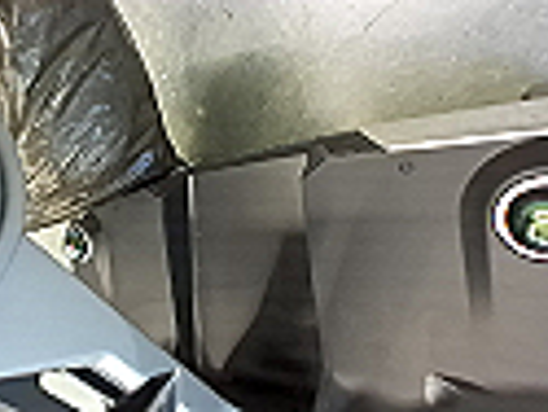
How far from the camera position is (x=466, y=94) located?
0.503 m

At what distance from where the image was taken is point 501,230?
263mm

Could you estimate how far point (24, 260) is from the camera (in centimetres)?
17.5

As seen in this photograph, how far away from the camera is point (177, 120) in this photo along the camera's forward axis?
0.764 m

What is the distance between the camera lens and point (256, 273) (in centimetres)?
43.7

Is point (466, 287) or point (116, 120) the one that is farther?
point (116, 120)

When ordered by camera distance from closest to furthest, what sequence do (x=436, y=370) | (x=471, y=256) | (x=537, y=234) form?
(x=537, y=234) → (x=471, y=256) → (x=436, y=370)

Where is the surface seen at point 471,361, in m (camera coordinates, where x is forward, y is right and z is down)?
(0.291, 0.140, 0.111)

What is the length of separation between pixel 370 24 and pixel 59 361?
533mm

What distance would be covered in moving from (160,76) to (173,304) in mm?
486

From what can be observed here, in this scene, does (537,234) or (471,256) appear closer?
(537,234)

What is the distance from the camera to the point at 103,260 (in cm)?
53.6

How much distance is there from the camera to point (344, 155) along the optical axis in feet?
1.075

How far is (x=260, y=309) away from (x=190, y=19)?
53.0 centimetres

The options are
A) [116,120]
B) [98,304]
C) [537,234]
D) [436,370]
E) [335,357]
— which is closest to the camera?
[98,304]

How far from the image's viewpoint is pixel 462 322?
0.954 feet

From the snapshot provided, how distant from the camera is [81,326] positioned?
20.4cm

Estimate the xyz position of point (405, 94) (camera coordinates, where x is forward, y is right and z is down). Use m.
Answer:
(0.540, 0.175, -0.149)

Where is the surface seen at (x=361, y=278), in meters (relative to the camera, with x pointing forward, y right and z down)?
(0.326, 0.071, 0.059)

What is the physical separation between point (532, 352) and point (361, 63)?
41.8cm

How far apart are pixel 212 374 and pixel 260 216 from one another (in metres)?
0.206

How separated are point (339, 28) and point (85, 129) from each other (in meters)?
0.370

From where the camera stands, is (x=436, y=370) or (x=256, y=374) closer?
(x=436, y=370)
